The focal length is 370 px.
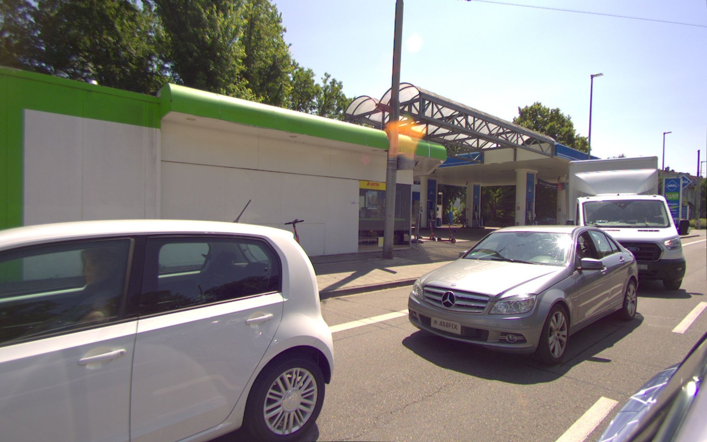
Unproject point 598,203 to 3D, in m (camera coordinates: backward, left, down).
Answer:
(-10.77, -7.35, -0.36)

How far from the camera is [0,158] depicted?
6538 mm

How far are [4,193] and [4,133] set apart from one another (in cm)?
102

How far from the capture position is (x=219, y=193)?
931cm

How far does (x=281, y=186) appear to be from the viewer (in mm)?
10463

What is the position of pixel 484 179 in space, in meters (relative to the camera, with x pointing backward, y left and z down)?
(-35.97, -13.35, -3.56)

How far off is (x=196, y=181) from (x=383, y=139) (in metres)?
5.55

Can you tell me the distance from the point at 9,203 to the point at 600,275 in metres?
9.59

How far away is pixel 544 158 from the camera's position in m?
22.2

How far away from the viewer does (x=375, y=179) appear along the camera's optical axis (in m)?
12.7

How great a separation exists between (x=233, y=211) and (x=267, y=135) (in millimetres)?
2190

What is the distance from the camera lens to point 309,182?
11055mm

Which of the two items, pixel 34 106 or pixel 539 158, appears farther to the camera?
pixel 539 158

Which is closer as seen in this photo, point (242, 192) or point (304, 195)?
point (242, 192)

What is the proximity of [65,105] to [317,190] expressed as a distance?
20.6 ft

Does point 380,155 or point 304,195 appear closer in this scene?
point 304,195

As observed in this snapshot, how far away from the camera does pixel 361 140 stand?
10.7 m

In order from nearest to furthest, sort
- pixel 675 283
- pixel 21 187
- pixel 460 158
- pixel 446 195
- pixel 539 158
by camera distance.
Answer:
pixel 21 187, pixel 675 283, pixel 539 158, pixel 460 158, pixel 446 195

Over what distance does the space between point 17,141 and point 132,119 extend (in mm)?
1958

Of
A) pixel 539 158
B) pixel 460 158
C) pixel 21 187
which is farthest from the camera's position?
pixel 460 158

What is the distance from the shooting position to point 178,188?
8.67m

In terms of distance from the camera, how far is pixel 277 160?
10.3 meters

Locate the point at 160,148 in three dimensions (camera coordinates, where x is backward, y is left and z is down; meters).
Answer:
(-8.32, 4.29, -1.50)
